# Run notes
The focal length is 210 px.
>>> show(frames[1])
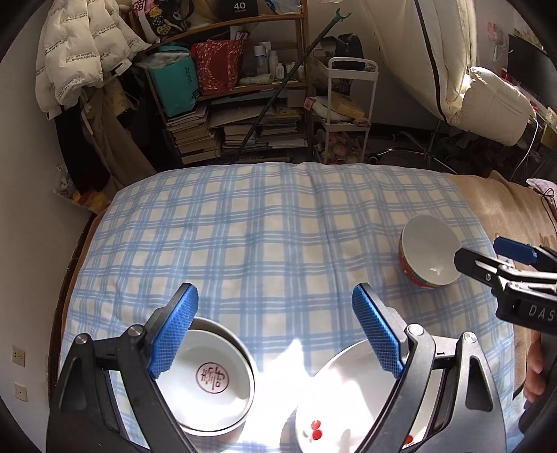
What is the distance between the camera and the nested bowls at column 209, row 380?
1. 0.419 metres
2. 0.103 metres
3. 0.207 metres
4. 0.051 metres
3.
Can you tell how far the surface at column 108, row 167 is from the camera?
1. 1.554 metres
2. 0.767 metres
2.
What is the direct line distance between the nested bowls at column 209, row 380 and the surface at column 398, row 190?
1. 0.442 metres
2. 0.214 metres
1.
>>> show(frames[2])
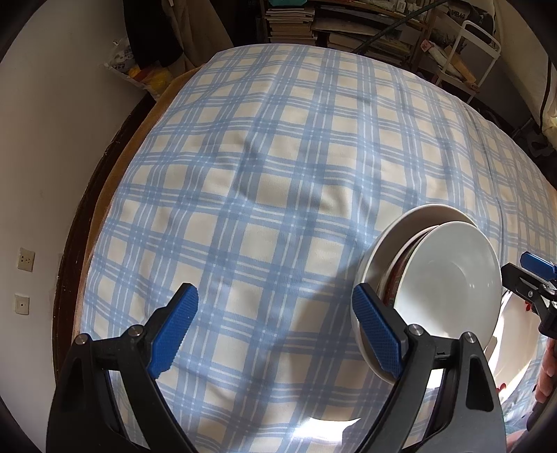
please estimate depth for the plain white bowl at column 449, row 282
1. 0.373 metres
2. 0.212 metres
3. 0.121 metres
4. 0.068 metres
3.
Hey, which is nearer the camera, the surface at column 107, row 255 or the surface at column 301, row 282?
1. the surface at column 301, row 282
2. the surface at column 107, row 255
1.
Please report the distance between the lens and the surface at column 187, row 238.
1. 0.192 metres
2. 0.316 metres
1.
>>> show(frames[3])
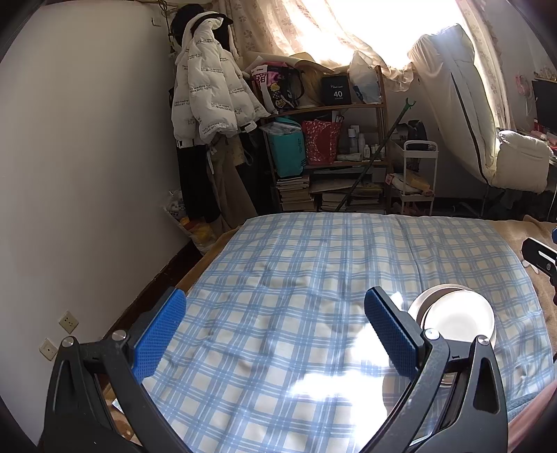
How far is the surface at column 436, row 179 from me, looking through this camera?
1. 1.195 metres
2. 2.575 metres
1.
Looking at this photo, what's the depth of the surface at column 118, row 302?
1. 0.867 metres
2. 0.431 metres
1.
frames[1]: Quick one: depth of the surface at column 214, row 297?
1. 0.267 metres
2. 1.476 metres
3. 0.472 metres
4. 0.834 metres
1.
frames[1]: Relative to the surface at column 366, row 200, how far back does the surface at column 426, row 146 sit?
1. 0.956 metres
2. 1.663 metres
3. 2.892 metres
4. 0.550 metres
4.
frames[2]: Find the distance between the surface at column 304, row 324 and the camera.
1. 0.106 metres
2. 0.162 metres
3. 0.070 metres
2.
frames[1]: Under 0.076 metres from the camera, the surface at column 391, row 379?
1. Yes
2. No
2.
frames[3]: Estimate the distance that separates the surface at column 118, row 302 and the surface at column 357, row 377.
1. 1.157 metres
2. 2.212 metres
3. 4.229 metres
1.
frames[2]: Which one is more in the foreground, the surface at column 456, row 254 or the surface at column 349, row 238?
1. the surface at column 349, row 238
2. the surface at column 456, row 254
2.
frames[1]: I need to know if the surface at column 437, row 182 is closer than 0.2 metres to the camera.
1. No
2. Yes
1.
